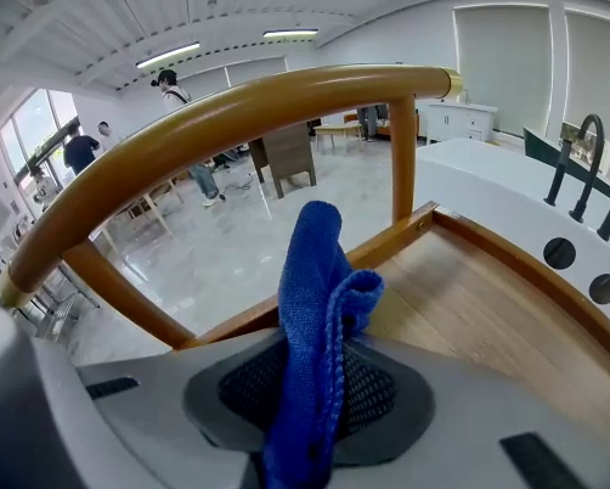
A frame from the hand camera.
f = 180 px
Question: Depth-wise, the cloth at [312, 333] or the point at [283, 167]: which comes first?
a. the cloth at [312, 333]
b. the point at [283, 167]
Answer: a.

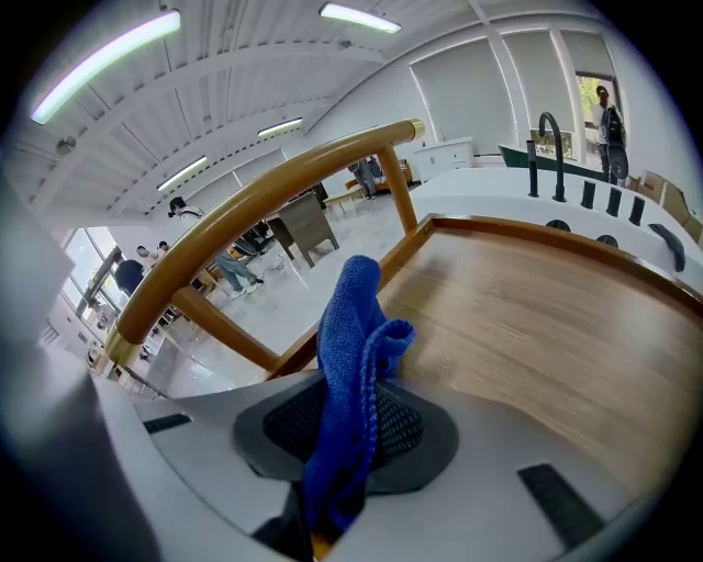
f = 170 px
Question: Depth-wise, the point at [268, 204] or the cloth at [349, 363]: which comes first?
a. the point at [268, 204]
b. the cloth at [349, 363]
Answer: b.

